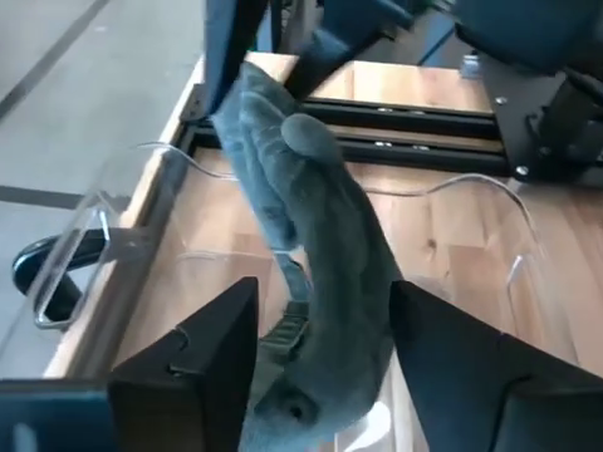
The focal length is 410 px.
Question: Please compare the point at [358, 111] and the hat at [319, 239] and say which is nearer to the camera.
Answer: The hat at [319, 239]

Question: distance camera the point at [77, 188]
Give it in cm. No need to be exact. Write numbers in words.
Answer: One hundred fifty-six centimetres

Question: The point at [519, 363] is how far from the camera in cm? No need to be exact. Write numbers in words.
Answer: Six centimetres

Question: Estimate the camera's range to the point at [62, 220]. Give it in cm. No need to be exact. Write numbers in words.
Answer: One hundred forty-seven centimetres

